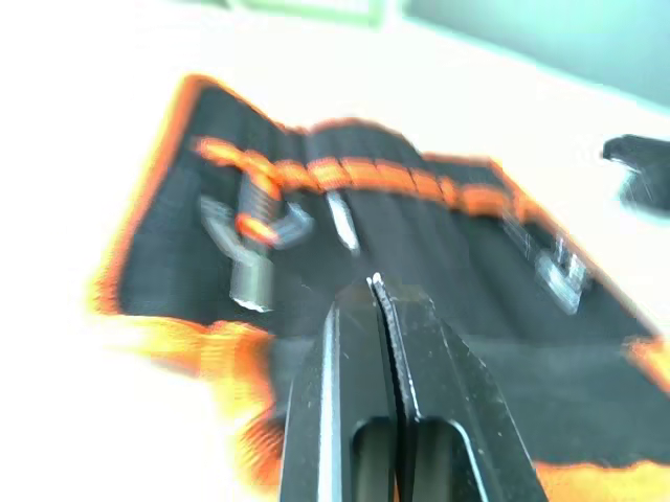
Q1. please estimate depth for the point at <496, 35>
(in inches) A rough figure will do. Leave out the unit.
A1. 37

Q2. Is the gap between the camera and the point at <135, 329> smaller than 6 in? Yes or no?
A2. Yes

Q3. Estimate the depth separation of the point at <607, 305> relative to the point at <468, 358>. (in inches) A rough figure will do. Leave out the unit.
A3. 5

